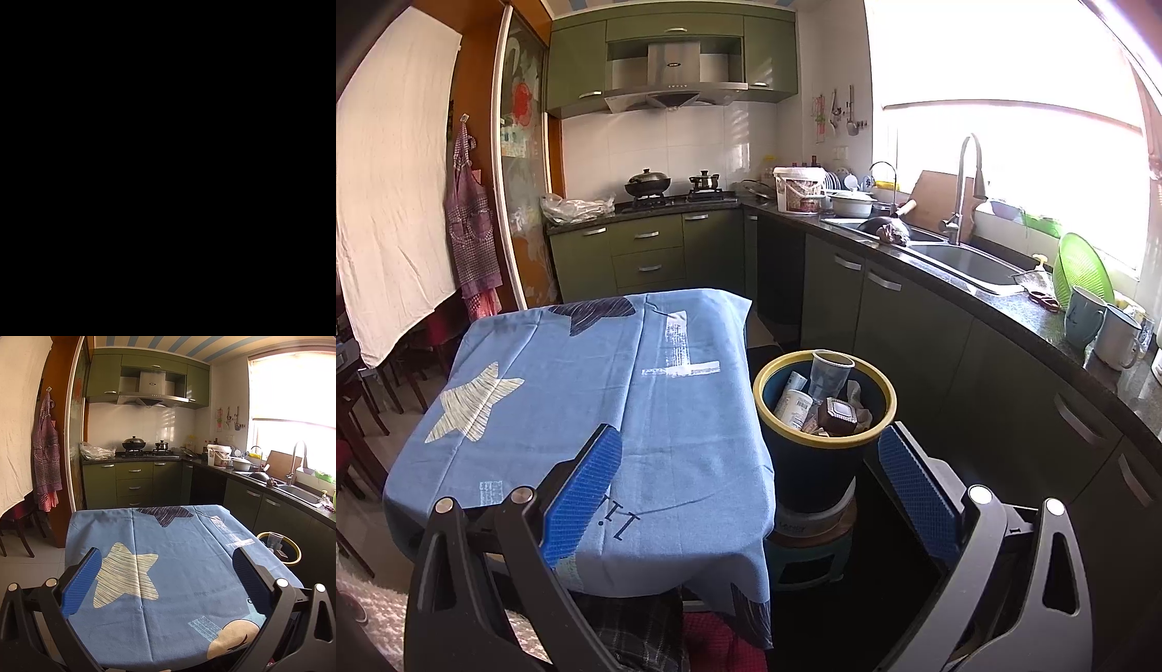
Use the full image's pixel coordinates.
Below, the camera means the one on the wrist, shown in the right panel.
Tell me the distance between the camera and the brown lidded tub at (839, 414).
483 millimetres.
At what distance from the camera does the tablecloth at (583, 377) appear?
454 millimetres, roughly.
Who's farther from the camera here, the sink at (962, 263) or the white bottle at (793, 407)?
The sink, by depth.
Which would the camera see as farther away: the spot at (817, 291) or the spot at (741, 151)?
The spot at (741, 151) is more distant.
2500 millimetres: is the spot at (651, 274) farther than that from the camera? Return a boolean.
false
